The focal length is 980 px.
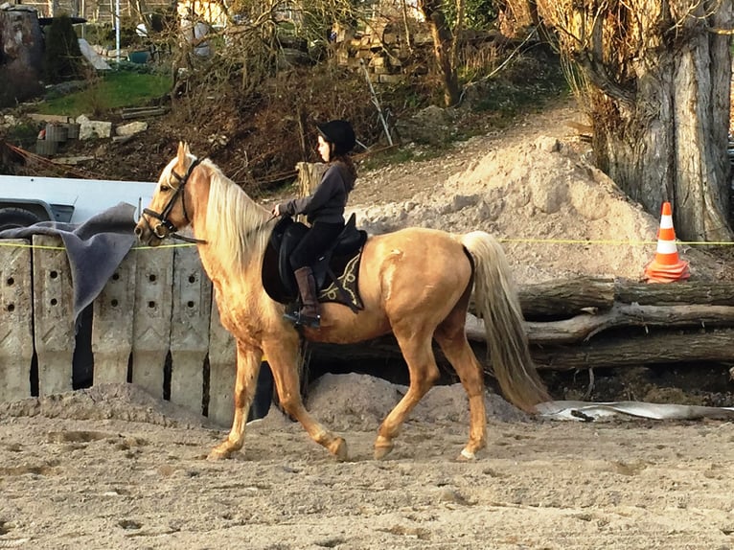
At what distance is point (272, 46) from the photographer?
19344mm

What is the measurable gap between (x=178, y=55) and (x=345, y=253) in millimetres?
13390

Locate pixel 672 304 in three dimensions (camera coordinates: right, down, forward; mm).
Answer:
(2801, 268, 9008)

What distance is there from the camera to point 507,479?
232 inches

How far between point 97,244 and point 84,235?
32 cm

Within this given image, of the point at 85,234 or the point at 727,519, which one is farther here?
the point at 85,234

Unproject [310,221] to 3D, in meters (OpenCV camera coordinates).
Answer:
(-0.38, -0.36, 6.68)

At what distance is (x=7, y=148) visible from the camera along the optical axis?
19.7 metres

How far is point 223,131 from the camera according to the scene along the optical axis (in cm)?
2061

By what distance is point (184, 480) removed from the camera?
5.86 m

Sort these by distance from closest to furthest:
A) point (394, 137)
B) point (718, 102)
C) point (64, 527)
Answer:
point (64, 527) → point (718, 102) → point (394, 137)

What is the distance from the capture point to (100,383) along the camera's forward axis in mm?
7914

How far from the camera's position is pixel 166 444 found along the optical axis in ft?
23.1

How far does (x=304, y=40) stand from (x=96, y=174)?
5.65 meters

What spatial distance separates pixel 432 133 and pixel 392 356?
1144 cm

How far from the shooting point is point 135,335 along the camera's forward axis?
8.06m

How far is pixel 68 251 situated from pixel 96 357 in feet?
2.91

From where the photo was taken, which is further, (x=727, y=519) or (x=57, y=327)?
(x=57, y=327)

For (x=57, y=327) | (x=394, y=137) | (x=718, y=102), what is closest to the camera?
(x=57, y=327)

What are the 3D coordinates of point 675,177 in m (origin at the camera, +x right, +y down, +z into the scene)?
(3.70, -1.17, 11.80)

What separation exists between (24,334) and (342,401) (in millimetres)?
2620

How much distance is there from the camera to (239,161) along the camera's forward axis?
64.1ft
